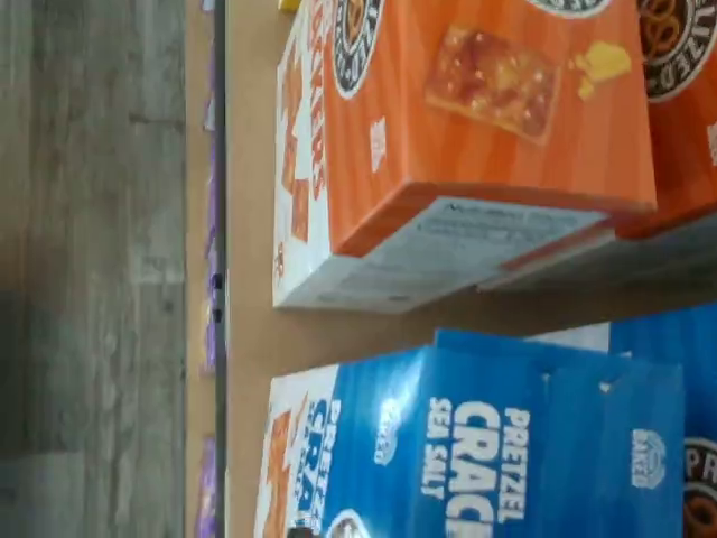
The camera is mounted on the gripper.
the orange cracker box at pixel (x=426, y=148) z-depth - 16.3 cm
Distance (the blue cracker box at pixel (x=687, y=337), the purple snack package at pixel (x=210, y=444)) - 71.6 cm
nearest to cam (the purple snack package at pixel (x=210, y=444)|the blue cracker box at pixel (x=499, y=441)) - The blue cracker box
